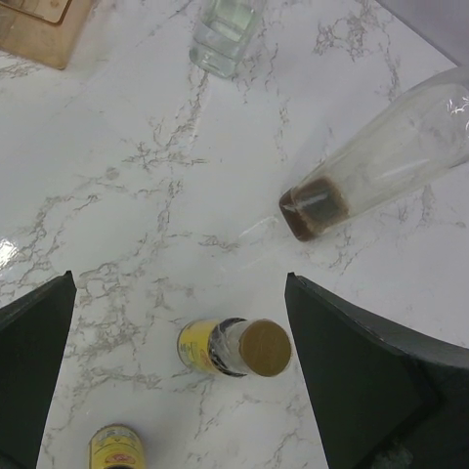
Relative to the hand, does the tall bottle at [400, 157] fall on the left or right?
Answer:
right
Is the small yellow bottle at [235, 346] to the gripper's left or to its right?
Answer:
right
The tall bottle at [400, 157] — how far ahead of the fingertips along the approach axis, in cm? Just the number.
Answer:
10.8
